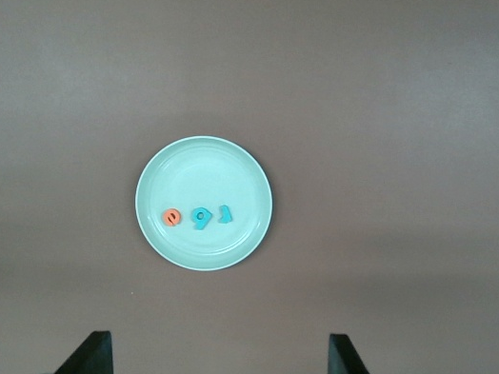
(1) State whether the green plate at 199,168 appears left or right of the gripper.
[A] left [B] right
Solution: A
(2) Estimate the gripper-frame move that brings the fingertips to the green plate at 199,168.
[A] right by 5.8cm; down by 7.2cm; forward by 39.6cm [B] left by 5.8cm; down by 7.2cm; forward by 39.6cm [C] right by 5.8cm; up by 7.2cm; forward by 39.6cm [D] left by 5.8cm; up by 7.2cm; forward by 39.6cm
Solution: D
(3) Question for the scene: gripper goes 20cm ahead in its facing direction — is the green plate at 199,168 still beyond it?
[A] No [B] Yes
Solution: B
